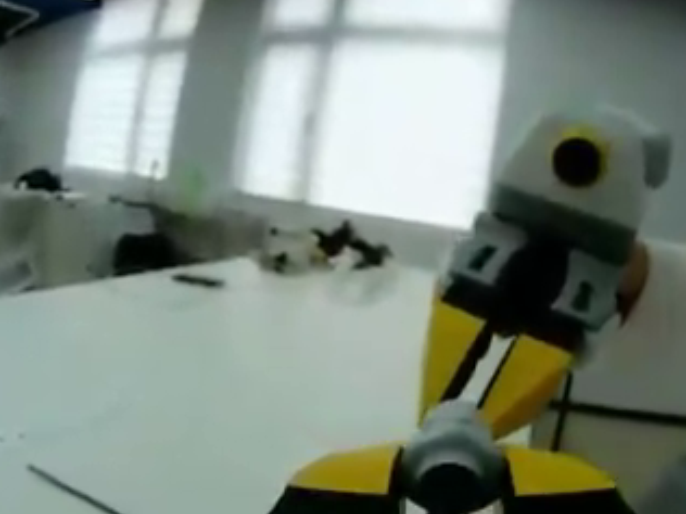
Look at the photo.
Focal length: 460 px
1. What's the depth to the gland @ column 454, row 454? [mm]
Around 89 mm.
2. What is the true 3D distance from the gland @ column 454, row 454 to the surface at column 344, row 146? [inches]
Around 102.1 in.
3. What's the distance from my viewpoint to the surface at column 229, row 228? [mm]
Around 2452 mm.
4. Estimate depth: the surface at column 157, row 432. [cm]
Around 58.4 cm.
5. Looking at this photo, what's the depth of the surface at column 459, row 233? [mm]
Around 2377 mm.
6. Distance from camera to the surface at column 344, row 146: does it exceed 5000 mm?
Nope.
